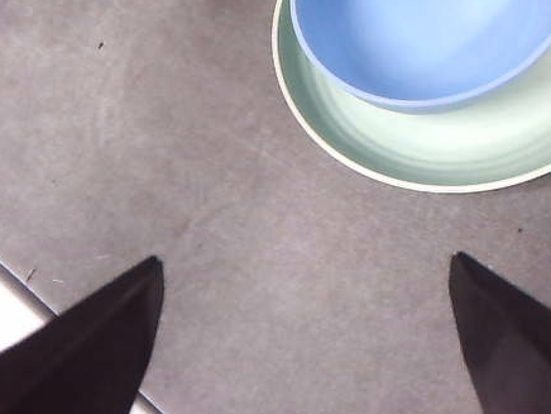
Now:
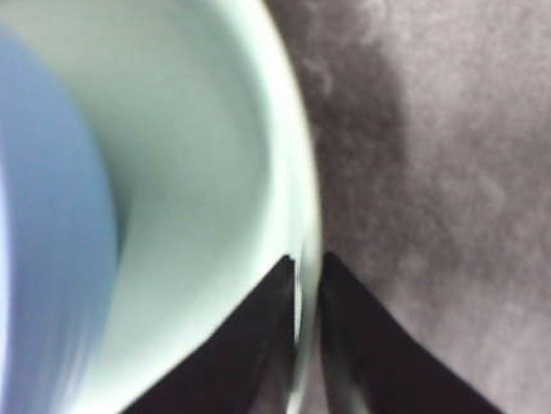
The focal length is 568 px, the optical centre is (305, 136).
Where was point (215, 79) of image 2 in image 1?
out of view
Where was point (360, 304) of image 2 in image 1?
on the gripper
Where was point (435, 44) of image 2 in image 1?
out of view
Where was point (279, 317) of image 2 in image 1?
on the gripper
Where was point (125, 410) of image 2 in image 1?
on the gripper
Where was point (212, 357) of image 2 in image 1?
on the gripper
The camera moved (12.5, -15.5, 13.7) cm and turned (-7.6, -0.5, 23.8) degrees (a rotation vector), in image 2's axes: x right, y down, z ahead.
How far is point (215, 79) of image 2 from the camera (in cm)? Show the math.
In image 1: out of view, so can't triangulate
Estimated depth ~ 15.1 cm
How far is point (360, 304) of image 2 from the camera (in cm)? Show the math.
In image 1: it moves with the camera, so can't triangulate
Estimated depth ~ 9.7 cm
